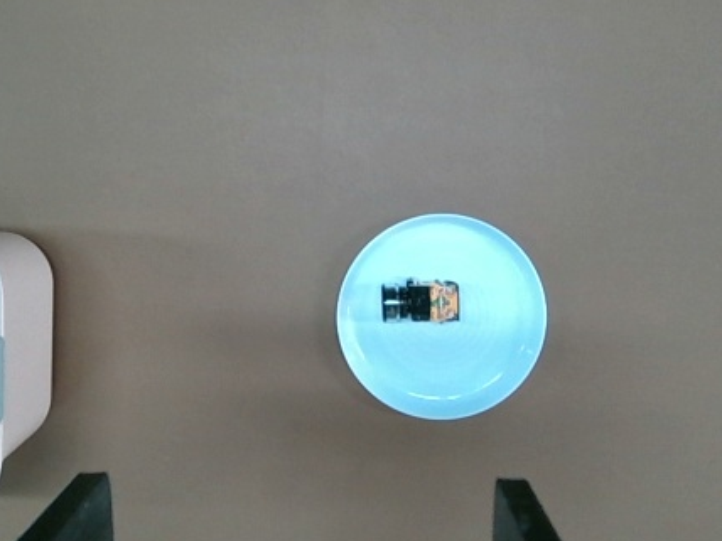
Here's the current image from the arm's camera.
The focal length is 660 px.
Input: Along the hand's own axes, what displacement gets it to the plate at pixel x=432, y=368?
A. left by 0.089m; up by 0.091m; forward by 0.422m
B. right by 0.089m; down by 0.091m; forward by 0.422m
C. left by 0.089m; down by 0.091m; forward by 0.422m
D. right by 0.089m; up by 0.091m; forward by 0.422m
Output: B
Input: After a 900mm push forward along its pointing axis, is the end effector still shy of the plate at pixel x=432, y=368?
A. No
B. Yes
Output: A
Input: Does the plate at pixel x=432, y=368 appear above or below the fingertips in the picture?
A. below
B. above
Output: B
